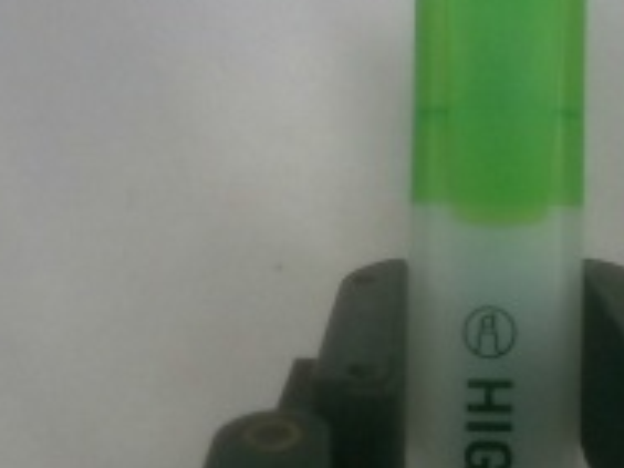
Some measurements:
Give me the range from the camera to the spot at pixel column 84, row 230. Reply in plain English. It's about 155 millimetres away.
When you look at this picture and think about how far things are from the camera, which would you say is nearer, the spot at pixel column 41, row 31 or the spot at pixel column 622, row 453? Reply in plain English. The spot at pixel column 622, row 453, by the look of it.
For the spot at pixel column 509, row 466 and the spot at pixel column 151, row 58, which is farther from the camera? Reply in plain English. The spot at pixel column 151, row 58 is more distant.
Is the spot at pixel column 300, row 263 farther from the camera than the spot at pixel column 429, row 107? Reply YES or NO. YES
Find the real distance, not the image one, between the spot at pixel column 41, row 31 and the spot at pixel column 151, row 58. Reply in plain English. approx 25 millimetres
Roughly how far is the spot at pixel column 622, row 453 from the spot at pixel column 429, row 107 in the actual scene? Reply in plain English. My estimate is 46 millimetres.
